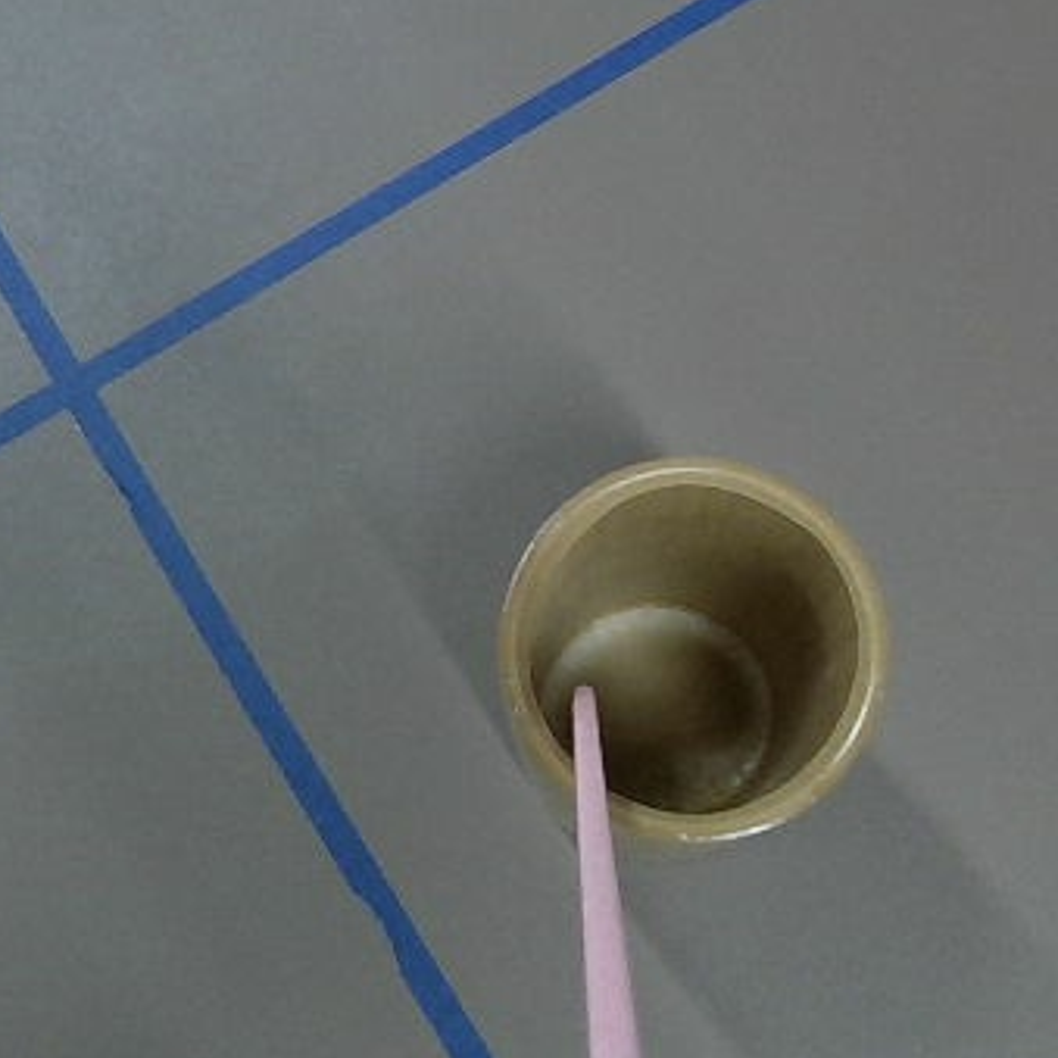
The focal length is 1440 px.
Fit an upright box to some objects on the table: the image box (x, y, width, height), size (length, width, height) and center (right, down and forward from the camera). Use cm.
beige cup: [499, 459, 390, 384], [8.1, 7.8, 13.4], [3.6, 3.6, 36.5] cm

